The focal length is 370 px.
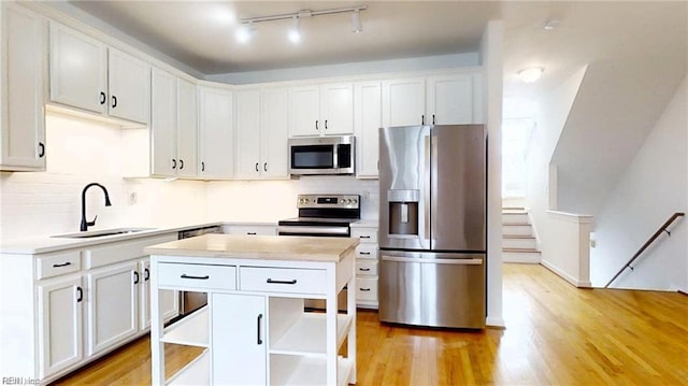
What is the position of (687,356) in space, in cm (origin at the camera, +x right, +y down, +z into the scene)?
(249, 118, 265)

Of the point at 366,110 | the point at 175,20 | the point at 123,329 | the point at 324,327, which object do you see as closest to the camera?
the point at 324,327

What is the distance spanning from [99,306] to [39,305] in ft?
1.33

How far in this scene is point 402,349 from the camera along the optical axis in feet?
9.19

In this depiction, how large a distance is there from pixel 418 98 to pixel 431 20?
777 millimetres

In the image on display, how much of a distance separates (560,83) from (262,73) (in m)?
3.98

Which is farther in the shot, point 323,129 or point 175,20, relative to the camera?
point 323,129

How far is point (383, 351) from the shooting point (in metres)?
2.78

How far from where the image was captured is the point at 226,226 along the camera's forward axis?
3955 millimetres

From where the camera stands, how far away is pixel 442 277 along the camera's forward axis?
317 cm

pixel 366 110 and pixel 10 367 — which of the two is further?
pixel 366 110

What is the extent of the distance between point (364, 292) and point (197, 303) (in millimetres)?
1599

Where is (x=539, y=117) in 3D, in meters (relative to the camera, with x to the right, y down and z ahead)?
(3.28, -1.27, 6.15)

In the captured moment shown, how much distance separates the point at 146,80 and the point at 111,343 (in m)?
2.18

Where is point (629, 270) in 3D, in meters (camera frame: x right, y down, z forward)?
(4.22, 1.15, 5.41)

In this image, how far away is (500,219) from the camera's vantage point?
3246 mm

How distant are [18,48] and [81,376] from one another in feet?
6.88

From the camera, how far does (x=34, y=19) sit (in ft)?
7.66

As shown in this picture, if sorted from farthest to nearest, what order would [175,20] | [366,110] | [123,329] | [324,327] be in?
1. [366,110]
2. [175,20]
3. [123,329]
4. [324,327]

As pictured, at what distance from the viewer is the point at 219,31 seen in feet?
11.2

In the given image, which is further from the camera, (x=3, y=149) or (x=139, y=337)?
(x=139, y=337)

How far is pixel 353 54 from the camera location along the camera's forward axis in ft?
13.1

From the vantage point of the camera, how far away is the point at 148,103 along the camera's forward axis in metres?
3.29
